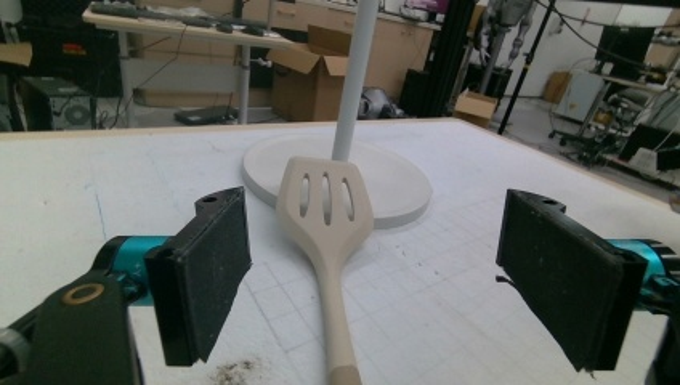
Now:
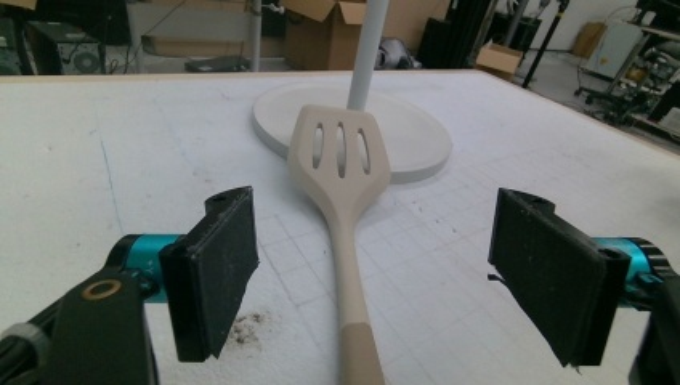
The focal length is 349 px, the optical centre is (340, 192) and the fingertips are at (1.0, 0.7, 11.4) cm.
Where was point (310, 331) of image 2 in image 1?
[299, 376]
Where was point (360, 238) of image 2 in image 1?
[346, 282]
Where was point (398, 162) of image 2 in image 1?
[381, 209]
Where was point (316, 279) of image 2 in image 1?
[305, 325]
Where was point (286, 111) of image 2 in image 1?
[274, 163]
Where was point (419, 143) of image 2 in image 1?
[400, 190]
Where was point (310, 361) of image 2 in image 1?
out of view
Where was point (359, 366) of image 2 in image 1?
out of view
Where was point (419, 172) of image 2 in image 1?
[401, 217]
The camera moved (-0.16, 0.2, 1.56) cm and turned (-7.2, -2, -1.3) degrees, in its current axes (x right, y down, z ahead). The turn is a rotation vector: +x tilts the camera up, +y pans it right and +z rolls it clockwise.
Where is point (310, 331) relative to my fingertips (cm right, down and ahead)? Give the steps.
In image 1: (299, 376)
Lens distortion: small
Without the rotation = (299, 376) rotated by (7.2, 2, 1.3) degrees = (310, 322)
Disparity in y = 322 - 331 = -9 px, too small to triangulate
Estimated depth: about 17.4 cm
Right of the camera = (x - centre x) * depth / focal length = (310 - 340) * 17.4 / 349 = -1.5 cm
Down from the camera = (y - centre y) * depth / focal length = (331 - 192) * 17.4 / 349 = 6.9 cm
Offset = (right, down, depth) - fingertips = (-1.5, 6.9, 17.4) - (1.0, 0.7, 11.4) = (-2.5, 6.2, 6.0) cm
Would closing now pinch that exact spot? no
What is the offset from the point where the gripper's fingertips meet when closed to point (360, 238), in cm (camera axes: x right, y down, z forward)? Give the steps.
In image 1: (346, 282)
Lens distortion: small
Without the rotation = (346, 282) rotated by (7.2, 2, 1.3) degrees = (356, 237)
Disparity in x = 356 - 360 = -4 px, too small to triangulate
Estimated depth: about 23.7 cm
Right of the camera = (x - centre x) * depth / focal length = (360 - 340) * 23.7 / 349 = 1.4 cm
Down from the camera = (y - centre y) * depth / focal length = (238 - 192) * 23.7 / 349 = 3.1 cm
Offset = (right, down, depth) - fingertips = (1.4, 3.1, 23.7) - (1.0, 0.7, 11.4) = (0.4, 2.4, 12.3) cm
Would closing now pinch that exact spot? no
